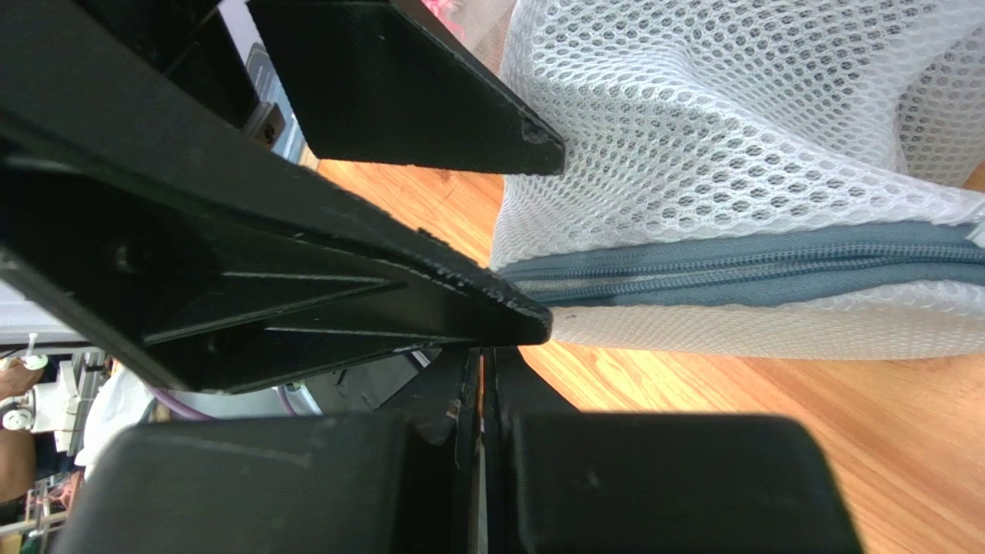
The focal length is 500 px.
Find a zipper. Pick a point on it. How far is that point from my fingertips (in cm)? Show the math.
Where the fingertips would meet: pixel (483, 332), depth ≈ 14.9 cm
Zipper: pixel (752, 271), depth ≈ 10.4 cm
Ahead = object depth - fingertip depth = 10.4 - 14.9 = -4.5 cm
Right of the fingertips ≈ 5.7 cm
Down from the fingertips ≈ -1.8 cm
Straight-line distance = sqrt(ahead^2 + right^2 + down^2) = sqrt((-4.5)^2 + 5.7^2 + (-1.8)^2) = 7.5 cm
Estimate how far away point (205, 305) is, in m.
0.10
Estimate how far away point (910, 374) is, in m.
0.20
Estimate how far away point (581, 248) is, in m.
0.12
